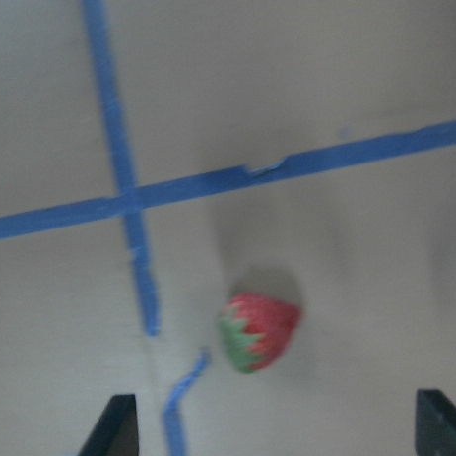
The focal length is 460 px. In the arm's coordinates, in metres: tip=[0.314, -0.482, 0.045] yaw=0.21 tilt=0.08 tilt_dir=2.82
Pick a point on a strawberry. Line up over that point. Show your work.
Strawberry: at (258, 324)
Where the gripper would land: (273, 356)
Gap right in the picture ≈ -0.005 m
Gap up in the picture ≈ 0.023 m
Picture right, in the arm's axes = (cos(yaw), sin(yaw)) = (cos(0.21), sin(0.21)) = (0.978, 0.208)
Picture up, in the arm's axes = (-sin(yaw), cos(yaw)) = (-0.208, 0.978)
Move = gap right × picture right + gap up × picture up = -0.005 × (0.978, 0.208) + 0.023 × (-0.208, 0.978) = (-0.010, 0.021) m
Target = tip + move = (0.314, -0.482) + (-0.010, 0.021) = (0.304, -0.461) m
Distance to move = √((-0.010)² + 0.021²) = 0.023 m
Lined up before moving (within 0.02 m)? 0.023 ≥ 0.02, so no
